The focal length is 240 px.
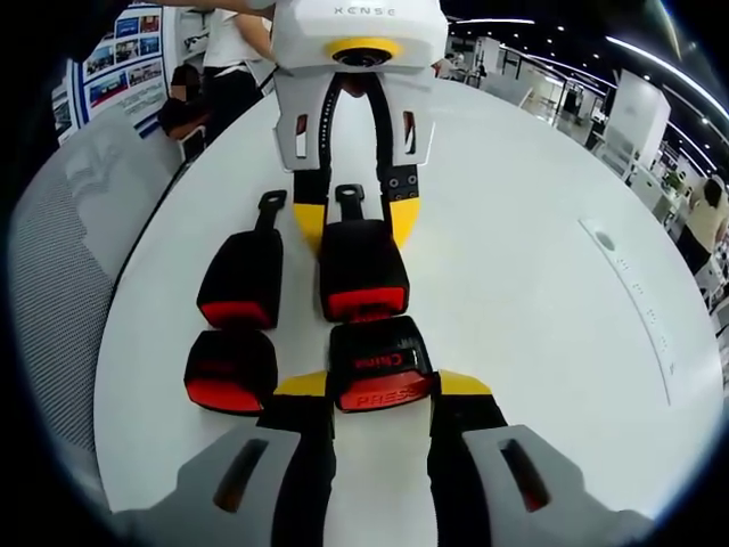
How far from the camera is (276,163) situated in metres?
0.292

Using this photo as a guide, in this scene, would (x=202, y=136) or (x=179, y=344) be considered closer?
(x=179, y=344)

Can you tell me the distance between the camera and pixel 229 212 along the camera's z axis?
223 mm

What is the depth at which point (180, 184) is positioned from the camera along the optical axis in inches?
10.87

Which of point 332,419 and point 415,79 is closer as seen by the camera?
point 332,419

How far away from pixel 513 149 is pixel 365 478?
1.765ft

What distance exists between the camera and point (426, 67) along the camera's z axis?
0.330ft

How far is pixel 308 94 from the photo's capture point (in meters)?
0.106

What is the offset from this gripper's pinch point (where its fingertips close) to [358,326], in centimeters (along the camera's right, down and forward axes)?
(-1.2, -3.2, 0.5)

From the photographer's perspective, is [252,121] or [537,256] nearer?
[537,256]

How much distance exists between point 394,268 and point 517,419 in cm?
12.5

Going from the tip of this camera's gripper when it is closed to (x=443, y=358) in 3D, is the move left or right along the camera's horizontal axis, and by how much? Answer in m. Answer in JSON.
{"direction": "right", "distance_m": 0.039}

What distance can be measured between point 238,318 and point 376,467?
4.59 inches

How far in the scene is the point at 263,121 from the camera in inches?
17.83

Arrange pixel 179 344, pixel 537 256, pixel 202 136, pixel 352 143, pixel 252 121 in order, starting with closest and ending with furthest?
pixel 179 344, pixel 537 256, pixel 352 143, pixel 252 121, pixel 202 136

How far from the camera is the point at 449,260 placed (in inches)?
7.44

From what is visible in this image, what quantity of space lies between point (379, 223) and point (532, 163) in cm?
38.8

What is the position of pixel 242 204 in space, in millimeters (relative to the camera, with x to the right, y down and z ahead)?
(-143, -74, 231)

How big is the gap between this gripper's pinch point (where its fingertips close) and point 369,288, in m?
0.053

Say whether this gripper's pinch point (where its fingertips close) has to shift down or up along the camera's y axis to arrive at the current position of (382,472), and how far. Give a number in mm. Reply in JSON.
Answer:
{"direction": "down", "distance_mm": 43}

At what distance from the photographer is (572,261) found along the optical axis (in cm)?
19.8

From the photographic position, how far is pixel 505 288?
0.173 metres

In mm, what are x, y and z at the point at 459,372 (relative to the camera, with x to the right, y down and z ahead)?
(53, 61, 132)

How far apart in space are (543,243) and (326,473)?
269 mm

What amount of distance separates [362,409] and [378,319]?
0.055m

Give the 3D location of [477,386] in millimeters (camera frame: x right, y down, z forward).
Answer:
(44, 48, 86)

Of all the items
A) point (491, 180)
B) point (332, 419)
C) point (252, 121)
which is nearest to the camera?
point (332, 419)
